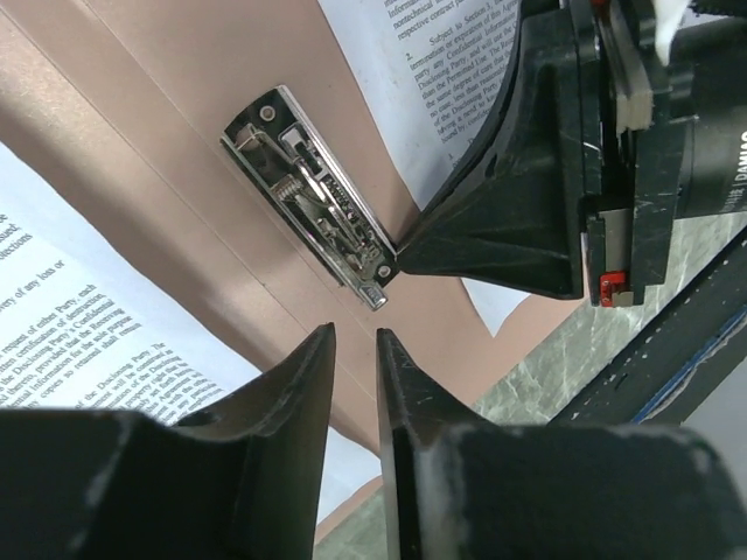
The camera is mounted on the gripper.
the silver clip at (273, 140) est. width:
0.03 metres.
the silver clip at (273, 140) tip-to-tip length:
0.10 metres.
